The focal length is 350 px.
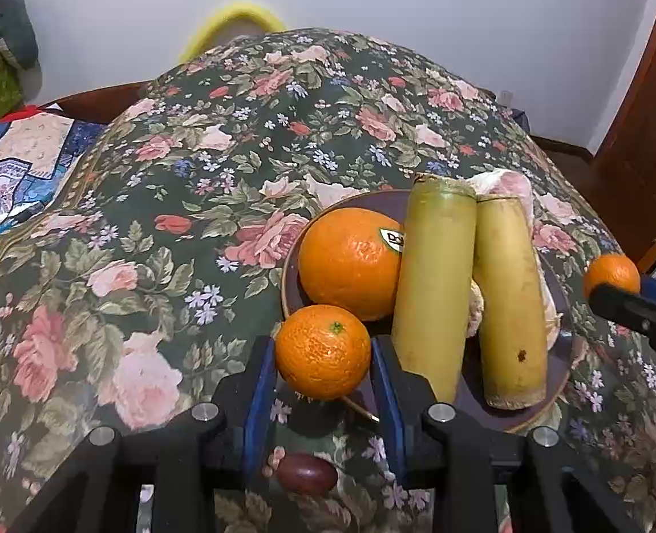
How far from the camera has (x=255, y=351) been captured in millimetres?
109

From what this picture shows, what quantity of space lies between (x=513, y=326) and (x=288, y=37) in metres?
0.522

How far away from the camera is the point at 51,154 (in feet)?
1.808

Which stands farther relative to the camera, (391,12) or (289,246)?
(391,12)

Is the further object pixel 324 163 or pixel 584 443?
pixel 324 163

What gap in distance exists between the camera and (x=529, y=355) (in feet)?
0.473

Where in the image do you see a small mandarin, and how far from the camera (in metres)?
[323, 352], 0.107 metres

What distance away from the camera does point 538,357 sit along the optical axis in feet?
0.475

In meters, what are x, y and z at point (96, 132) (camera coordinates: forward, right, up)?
(0.639, -0.536, 0.306)

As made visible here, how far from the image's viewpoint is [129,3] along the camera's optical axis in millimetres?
864

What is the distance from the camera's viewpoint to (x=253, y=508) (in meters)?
0.128

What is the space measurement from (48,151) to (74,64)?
0.829 m

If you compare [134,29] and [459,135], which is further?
[134,29]

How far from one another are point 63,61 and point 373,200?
1520mm

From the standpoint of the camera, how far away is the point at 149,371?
15.4 cm

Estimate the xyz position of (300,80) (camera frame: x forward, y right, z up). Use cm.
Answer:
(38.1, -3.2, 22.3)

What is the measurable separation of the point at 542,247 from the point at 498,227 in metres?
0.159

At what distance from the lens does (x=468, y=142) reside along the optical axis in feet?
1.287
